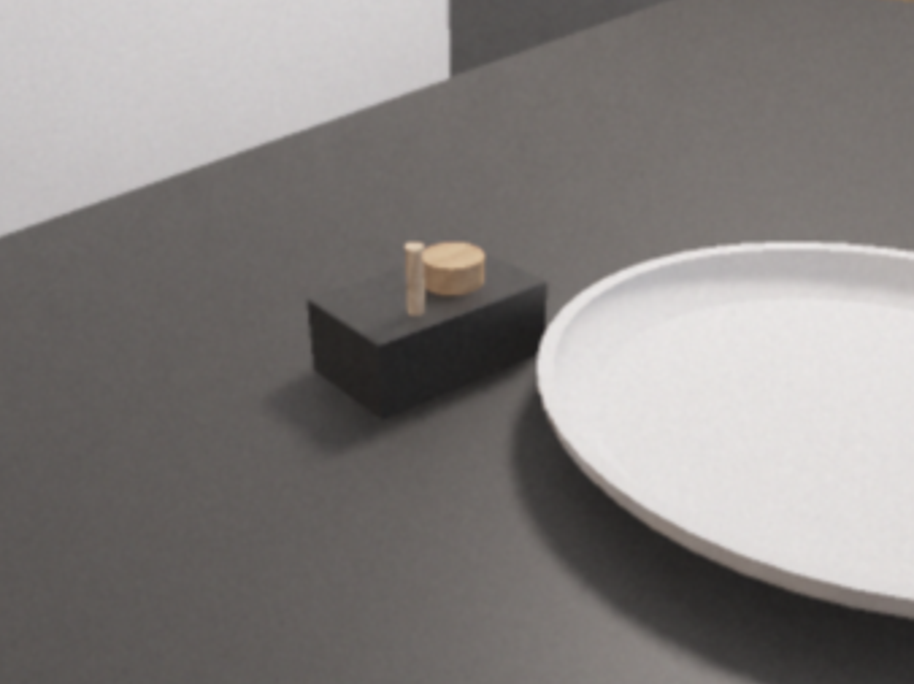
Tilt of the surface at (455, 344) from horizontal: 90°
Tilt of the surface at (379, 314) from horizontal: 0°
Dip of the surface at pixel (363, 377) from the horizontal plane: 90°
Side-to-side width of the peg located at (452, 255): 0.02 metres
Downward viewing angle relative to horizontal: 28°
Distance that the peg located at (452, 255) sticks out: 0.01 metres
